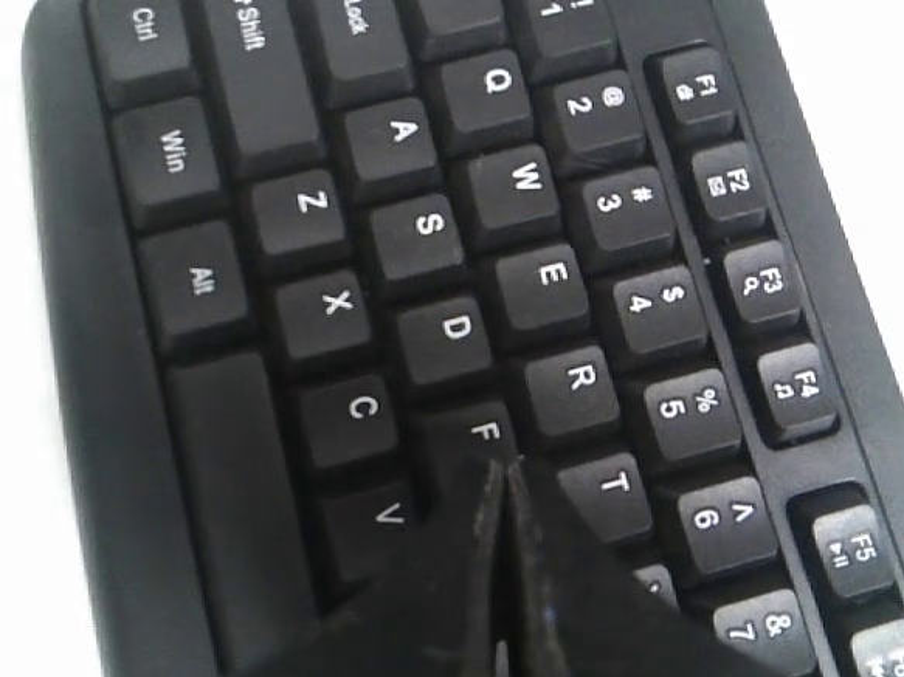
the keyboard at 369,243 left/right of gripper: left
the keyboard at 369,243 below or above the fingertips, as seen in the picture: above
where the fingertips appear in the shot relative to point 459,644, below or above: above
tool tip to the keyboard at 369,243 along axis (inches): 1.2
